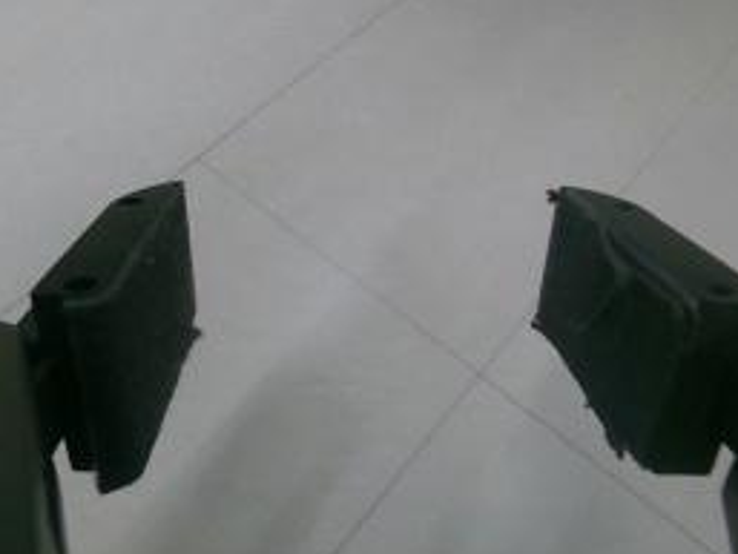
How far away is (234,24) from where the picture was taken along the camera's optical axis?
0.193 m

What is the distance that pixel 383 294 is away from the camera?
151 millimetres

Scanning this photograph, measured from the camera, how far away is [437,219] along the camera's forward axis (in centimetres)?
16.2

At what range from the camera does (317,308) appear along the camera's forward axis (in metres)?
0.147

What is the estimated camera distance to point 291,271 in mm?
152

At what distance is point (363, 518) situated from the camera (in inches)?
4.93

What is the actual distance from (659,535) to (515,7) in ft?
0.517

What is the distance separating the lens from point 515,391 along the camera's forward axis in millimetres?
141

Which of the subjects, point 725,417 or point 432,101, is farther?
point 432,101

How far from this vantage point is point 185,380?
0.136 m

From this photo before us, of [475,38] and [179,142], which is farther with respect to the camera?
[475,38]

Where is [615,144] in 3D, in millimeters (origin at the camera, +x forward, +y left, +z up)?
(178, -68, 36)

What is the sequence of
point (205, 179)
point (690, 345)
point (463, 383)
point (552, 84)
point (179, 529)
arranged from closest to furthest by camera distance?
point (690, 345) < point (179, 529) < point (463, 383) < point (205, 179) < point (552, 84)

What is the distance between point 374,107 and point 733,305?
122 millimetres

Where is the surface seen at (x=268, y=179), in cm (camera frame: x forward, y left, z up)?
(16.4, 2.7, 2.6)

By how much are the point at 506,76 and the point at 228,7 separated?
8.9 centimetres

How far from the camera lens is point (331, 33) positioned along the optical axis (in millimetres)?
193

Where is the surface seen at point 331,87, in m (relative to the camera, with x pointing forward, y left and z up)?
(0.181, 0.011, 0.055)

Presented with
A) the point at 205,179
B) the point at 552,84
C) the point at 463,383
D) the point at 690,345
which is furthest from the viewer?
the point at 552,84

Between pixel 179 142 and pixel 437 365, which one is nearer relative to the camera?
pixel 437 365

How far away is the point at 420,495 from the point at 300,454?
0.026 m

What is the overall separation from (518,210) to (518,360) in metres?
0.042

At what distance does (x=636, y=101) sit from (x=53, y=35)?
17.5 centimetres
